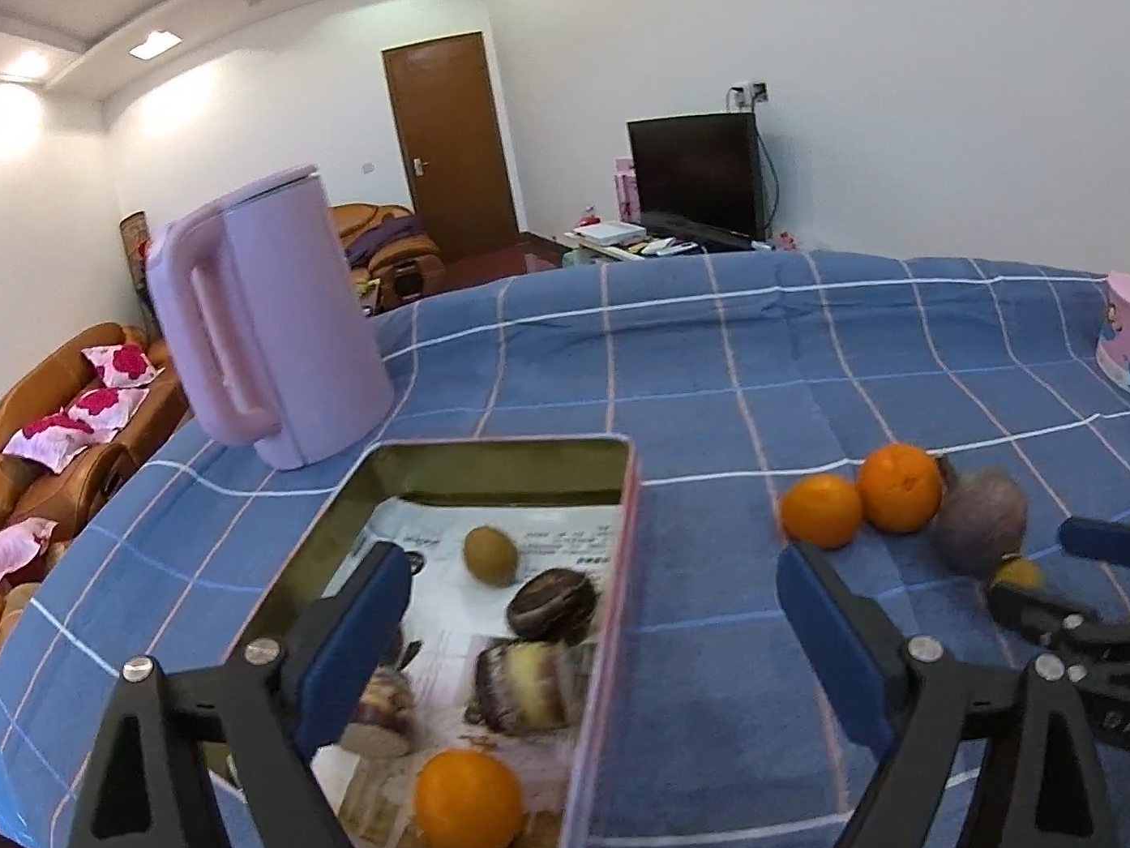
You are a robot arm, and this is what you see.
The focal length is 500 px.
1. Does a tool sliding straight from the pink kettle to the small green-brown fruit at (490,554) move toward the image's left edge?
no
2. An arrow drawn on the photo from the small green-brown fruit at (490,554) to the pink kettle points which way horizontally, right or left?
left
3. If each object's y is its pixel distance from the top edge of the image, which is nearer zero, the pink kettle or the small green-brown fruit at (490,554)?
the pink kettle
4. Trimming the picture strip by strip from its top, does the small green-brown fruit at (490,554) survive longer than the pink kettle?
yes
